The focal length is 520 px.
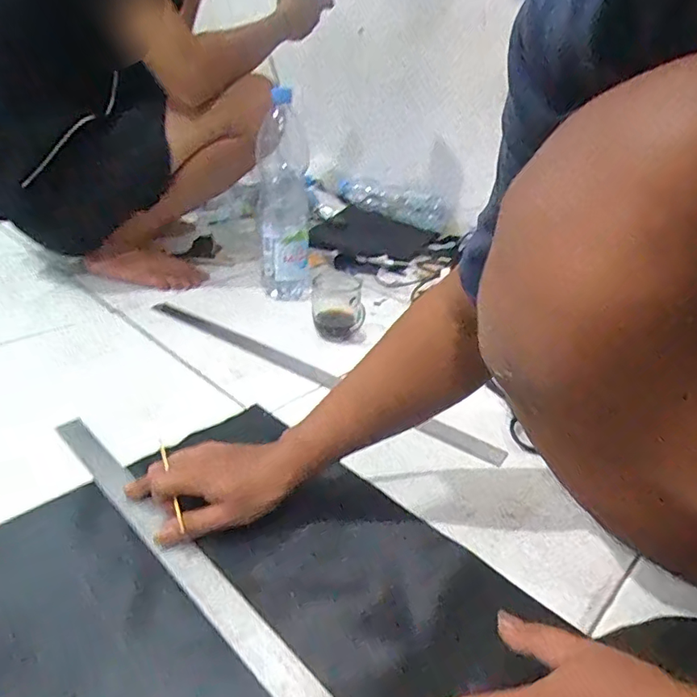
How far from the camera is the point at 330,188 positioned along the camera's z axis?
153.3 cm

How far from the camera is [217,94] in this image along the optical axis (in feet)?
2.60

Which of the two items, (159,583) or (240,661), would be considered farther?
(159,583)

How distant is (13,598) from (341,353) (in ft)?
2.14

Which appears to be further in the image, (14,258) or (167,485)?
(14,258)

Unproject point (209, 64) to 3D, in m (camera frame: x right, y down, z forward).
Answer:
(-0.196, -0.400, 0.733)

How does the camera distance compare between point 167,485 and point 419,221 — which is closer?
point 167,485

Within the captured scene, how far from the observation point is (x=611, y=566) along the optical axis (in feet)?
1.49

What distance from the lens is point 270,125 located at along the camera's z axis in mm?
816

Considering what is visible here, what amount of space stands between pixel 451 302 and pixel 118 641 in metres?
0.36

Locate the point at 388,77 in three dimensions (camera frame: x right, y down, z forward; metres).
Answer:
(0.107, -0.723, 1.393)

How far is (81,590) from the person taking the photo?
1.377ft

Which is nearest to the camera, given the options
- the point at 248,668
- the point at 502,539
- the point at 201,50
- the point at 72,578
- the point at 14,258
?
the point at 248,668

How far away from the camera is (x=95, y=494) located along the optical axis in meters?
0.51

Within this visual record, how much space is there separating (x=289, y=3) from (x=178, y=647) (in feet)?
3.32

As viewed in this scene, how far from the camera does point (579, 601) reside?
1.410 feet

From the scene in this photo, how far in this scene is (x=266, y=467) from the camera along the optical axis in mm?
465

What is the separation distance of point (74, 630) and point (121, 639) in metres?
0.04

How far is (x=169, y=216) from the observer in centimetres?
95.9

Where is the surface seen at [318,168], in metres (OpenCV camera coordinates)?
(-0.083, -0.495, 1.430)

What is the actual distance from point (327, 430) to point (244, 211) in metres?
1.03

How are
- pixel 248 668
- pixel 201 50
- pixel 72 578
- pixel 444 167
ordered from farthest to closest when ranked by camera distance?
pixel 444 167
pixel 201 50
pixel 72 578
pixel 248 668

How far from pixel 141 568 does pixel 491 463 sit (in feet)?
1.18
